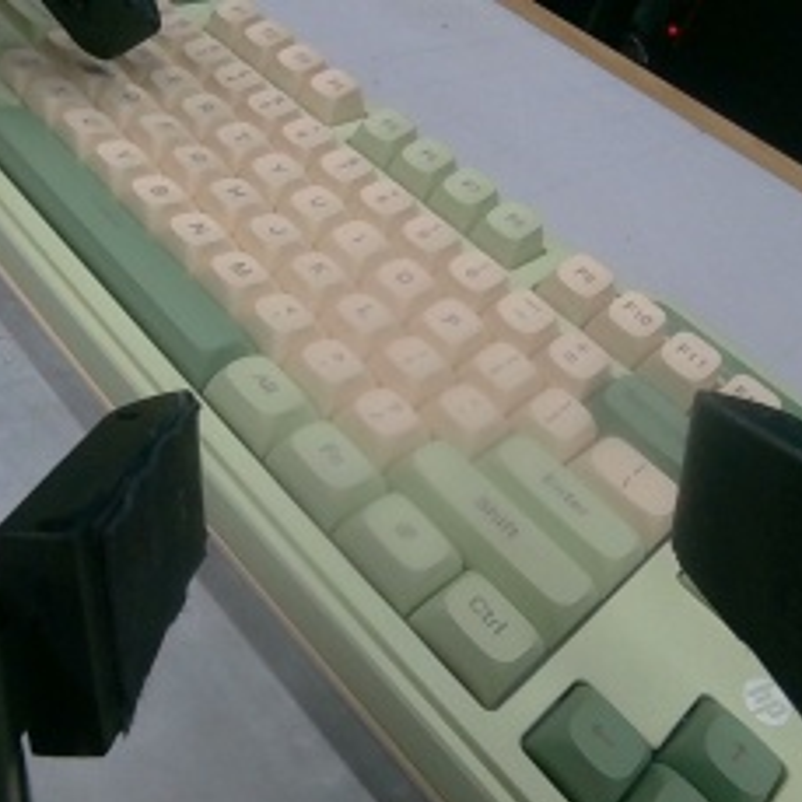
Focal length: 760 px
Operator: Knock the Ctrl key located at (x=471, y=625) into the green space bar located at (x=187, y=323): which way does the green space bar located at (x=187, y=323) go on camera, left or right? Format: JSON
Robot: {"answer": "left"}
Operator: If a robot misplaced the Ctrl key located at (x=471, y=625) onto the green space bar located at (x=187, y=323)'s location, which direction in the image fixes it, left or right? Format: JSON
Robot: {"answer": "right"}
